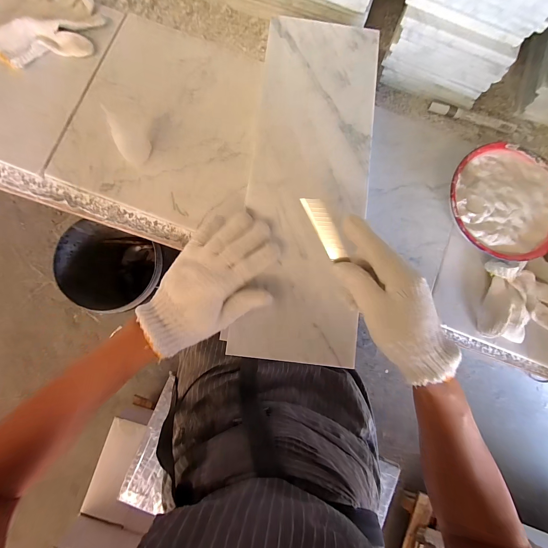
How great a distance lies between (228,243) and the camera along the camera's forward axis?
0.28 metres

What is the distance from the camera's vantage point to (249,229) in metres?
0.29

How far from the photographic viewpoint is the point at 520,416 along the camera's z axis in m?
1.15

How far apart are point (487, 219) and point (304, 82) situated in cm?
31.4

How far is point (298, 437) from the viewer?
0.34 metres

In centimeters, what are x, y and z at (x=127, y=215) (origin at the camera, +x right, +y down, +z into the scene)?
(-22.5, -9.0, 38.1)

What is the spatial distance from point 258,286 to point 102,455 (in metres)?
1.03

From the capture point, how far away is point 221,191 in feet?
1.27

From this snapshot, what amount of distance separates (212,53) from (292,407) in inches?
23.23

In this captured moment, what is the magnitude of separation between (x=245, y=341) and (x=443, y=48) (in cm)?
47.3

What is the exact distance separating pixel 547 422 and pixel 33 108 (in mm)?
1925

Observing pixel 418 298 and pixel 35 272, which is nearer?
pixel 418 298

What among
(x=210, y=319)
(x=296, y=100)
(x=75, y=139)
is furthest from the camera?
(x=75, y=139)

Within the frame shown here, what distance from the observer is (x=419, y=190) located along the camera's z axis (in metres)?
0.40

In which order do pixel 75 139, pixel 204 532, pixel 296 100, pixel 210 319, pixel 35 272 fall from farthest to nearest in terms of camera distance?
pixel 35 272, pixel 75 139, pixel 296 100, pixel 210 319, pixel 204 532

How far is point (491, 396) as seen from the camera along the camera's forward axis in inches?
48.64

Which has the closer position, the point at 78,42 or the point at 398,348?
the point at 398,348

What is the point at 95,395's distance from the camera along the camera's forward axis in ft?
0.78

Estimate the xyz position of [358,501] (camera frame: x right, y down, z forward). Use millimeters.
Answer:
(104, 279, 307)

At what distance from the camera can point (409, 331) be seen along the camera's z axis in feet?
0.69

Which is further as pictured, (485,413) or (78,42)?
(485,413)

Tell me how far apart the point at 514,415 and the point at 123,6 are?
1.92m

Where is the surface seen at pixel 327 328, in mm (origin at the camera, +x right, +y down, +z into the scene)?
(64, 65, 298)
